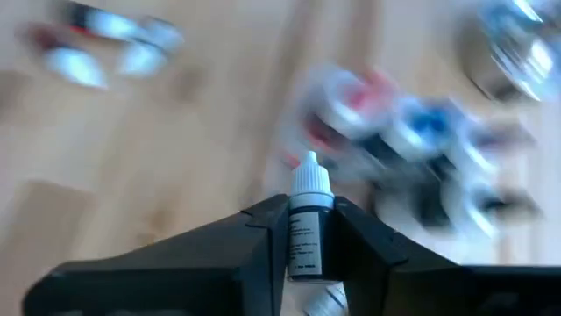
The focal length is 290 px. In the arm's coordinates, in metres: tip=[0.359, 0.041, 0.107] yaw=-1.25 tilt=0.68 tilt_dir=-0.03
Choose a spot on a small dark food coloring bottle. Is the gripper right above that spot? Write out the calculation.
Small dark food coloring bottle: at (312, 197)
Going straight down, the gripper lands at: (313, 207)
Error right in the picture: about -0.006 m
Error up in the picture: about 0.002 m
Picture right, in the arm's axes = (cos(yaw), sin(yaw)) = (cos(-1.25), sin(-1.25)) = (0.315, -0.949)
Picture up, in the arm's axes = (-sin(yaw), cos(yaw)) = (0.949, 0.315)
Move = error right * picture right + error up * picture up = -0.006 * (0.315, -0.949) + 0.002 * (0.949, 0.315) = (0.000, 0.006) m
Target = tip + move = (0.359, 0.041) + (0.000, 0.006) = (0.359, 0.047) m
Length of the move = sqrt(0.000^2 + 0.006^2) = 0.006 m
Lined up (within 0.02 m)? 0.006 < 0.02, so yes
